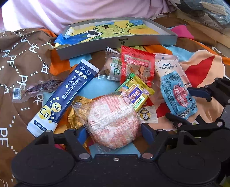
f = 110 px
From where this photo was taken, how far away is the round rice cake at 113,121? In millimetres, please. 132mm
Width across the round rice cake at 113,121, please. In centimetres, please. 6.8cm
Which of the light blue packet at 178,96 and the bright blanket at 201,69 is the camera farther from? the bright blanket
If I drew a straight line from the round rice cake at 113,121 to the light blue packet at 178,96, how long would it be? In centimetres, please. 12.4cm
